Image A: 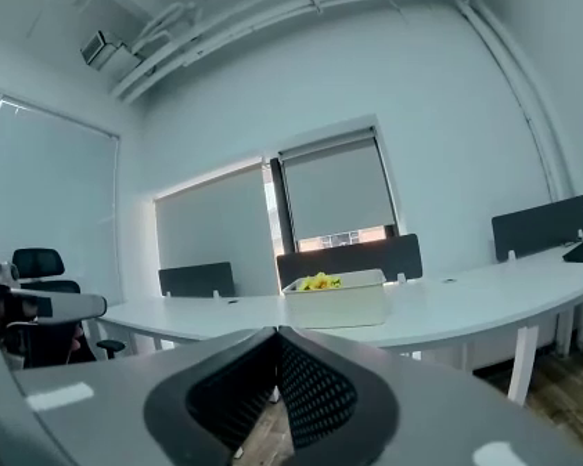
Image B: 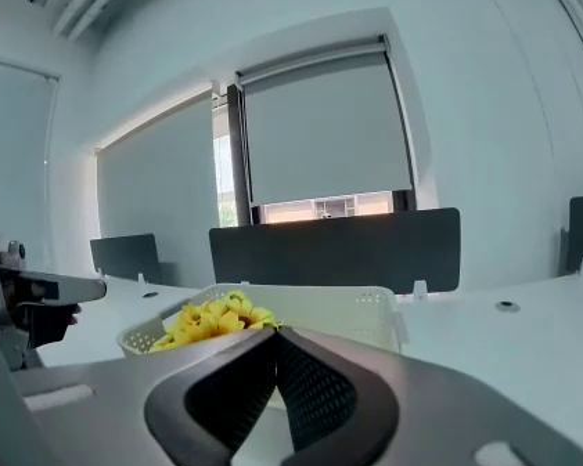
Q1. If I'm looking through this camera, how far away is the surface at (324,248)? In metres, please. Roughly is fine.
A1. 0.6

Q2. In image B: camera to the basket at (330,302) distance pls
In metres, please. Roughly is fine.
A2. 0.4

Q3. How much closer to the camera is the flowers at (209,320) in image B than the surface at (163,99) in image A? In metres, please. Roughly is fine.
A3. 1.5

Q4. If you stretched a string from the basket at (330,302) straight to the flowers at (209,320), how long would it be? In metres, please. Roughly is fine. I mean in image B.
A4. 0.2

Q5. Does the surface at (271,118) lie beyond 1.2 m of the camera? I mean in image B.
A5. No

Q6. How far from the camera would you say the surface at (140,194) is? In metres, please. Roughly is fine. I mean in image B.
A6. 1.1

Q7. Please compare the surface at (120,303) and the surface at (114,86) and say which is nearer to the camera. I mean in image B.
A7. surface at (120,303)

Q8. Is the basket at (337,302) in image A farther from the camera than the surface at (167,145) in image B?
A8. No

